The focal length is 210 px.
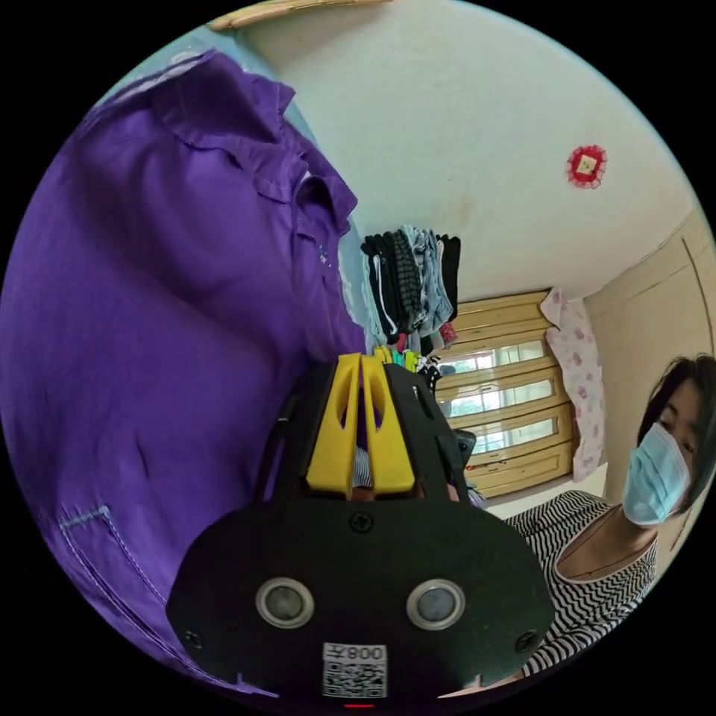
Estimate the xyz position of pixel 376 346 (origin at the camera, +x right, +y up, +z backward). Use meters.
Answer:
(0.059, 0.064, -0.775)

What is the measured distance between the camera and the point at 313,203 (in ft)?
0.941

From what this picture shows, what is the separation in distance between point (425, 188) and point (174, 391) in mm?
955

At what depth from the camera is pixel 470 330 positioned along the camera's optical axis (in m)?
1.782

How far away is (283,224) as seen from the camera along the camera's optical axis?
0.661ft

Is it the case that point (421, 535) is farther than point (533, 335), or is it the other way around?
point (533, 335)

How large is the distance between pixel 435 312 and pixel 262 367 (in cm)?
74.8

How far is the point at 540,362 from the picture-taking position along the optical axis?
158.9 cm

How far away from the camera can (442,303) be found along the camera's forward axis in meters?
0.743

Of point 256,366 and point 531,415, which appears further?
point 531,415

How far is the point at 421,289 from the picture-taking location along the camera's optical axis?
2.483 ft

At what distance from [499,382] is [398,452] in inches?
81.56

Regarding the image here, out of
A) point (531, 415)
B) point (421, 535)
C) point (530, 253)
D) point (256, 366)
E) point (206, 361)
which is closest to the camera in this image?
point (421, 535)

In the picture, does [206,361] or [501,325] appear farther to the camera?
[501,325]

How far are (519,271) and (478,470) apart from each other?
1801mm

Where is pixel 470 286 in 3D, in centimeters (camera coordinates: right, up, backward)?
(92.3, 65.3, -155.5)

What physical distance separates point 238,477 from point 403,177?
915mm

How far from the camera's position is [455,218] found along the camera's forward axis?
79.5 centimetres

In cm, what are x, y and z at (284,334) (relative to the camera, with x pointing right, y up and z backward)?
(-6.8, 2.6, -18.0)

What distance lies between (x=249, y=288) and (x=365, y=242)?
0.865 meters

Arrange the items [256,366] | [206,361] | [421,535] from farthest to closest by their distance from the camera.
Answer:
[256,366] → [206,361] → [421,535]

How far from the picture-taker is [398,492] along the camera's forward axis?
0.202 feet

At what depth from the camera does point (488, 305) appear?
1751mm
